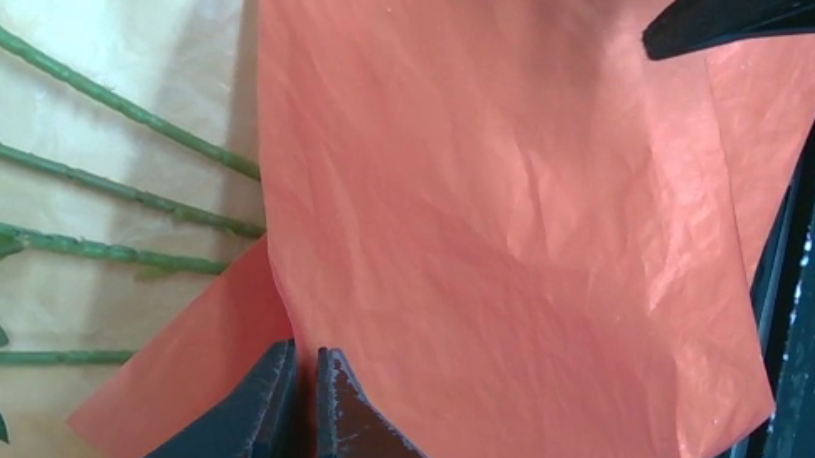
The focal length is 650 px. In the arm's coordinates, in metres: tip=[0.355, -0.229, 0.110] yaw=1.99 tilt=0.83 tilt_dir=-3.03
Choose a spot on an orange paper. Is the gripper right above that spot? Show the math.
Orange paper: pixel (521, 211)
Going straight down, the gripper lands at: (247, 311)
Gap right in the image ≈ 0.104 m
Gap up in the image ≈ 0.034 m
Image right, in the arm's axes = (cos(yaw), sin(yaw)) = (cos(1.99), sin(1.99)) = (-0.407, 0.913)
Image up, in the arm's axes = (-sin(yaw), cos(yaw)) = (-0.913, -0.407)
Move = gap right × image right + gap up × image up = 0.104 × (-0.407, 0.913) + 0.034 × (-0.913, -0.407) = (-0.073, 0.081) m
Target = tip + move = (0.355, -0.229) + (-0.073, 0.081) = (0.282, -0.148) m
Length of the move = √((-0.073)² + 0.081²) = 0.109 m
Lined up (within 0.02 m)? 0.109 ≥ 0.02, so no
